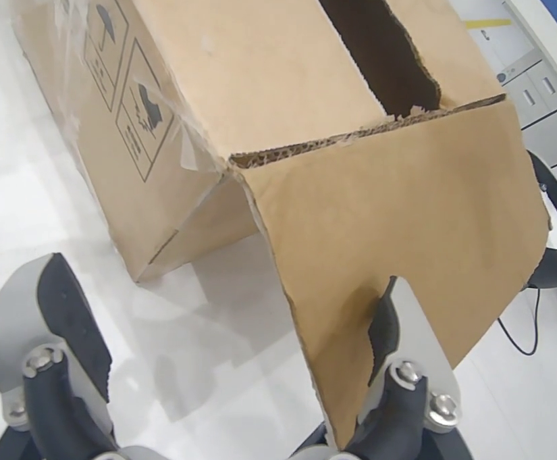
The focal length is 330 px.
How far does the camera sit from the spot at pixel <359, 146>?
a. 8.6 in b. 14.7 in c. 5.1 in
c.

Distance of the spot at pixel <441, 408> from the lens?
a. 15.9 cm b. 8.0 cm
b.

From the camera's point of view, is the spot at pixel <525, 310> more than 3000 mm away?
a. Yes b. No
b.

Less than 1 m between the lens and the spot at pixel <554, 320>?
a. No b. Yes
a.

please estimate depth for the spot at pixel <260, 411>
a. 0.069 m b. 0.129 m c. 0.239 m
c.

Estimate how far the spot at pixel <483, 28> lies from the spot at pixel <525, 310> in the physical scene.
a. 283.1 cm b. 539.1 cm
a.

